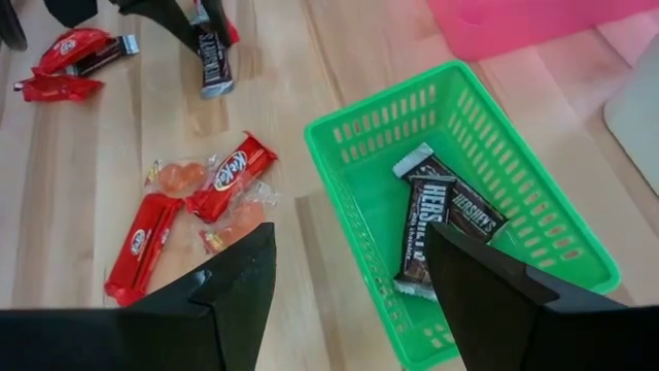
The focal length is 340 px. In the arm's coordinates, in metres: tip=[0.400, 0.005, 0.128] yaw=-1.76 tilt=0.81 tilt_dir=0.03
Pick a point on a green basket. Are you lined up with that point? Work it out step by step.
Green basket: pixel (484, 135)
Where the gripper would land, going straight down: (382, 280)
Offset right in the picture: about 0.071 m
Offset up in the picture: about 0.089 m
Picture right, in the arm's axes = (cos(yaw), sin(yaw)) = (cos(-1.76), sin(-1.76)) = (-0.188, -0.982)
Picture up, in the arm's axes = (-sin(yaw), cos(yaw)) = (0.982, -0.188)
Move = offset right * picture right + offset up * picture up = 0.071 * (-0.188, -0.982) + 0.089 * (0.982, -0.188) = (0.074, -0.086) m
Target = tip + move = (0.400, 0.005) + (0.074, -0.086) = (0.474, -0.081) m
Distance to move = sqrt(0.074^2 + (-0.086)^2) = 0.113 m
Lined up (within 0.02 m)? 0.113 >= 0.02, so no
